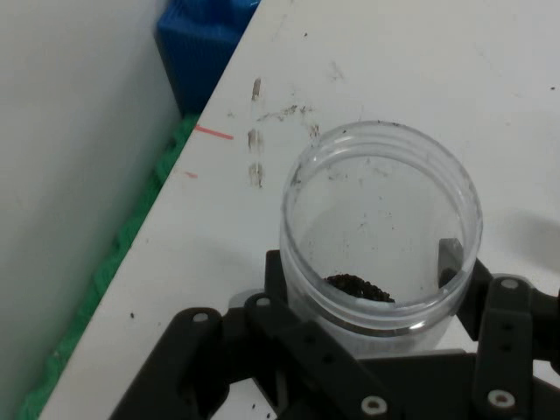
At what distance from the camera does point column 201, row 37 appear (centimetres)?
Around 56.8 cm

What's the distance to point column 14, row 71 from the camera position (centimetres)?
Around 41.5 cm

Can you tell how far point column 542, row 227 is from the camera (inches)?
Around 14.4 in

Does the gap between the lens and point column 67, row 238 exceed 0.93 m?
No

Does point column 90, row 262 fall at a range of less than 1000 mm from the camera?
Yes

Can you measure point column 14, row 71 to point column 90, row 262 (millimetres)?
Around 236 mm

